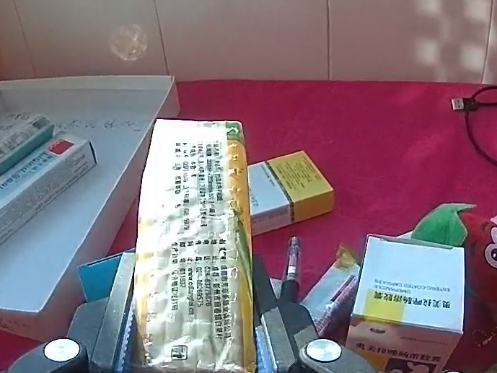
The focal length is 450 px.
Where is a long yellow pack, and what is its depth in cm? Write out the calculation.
Location: (194, 245)
Edge pixels: (136, 265), (250, 265)
Size in the image = 250 - 136 = 114 px
Real size ≈ 2.6 cm
Depth = focal length * real size / size in the image = 450 * 2.6 / 114 = 10.3 cm
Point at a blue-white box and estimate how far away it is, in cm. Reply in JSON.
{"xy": [407, 296], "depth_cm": 16.8}
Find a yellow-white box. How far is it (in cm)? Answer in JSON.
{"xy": [287, 187], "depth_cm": 32.7}
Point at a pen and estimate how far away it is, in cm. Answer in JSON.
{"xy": [291, 259], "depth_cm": 26.3}
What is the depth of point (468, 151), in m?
0.353
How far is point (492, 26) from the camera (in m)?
0.406
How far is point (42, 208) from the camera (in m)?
0.382
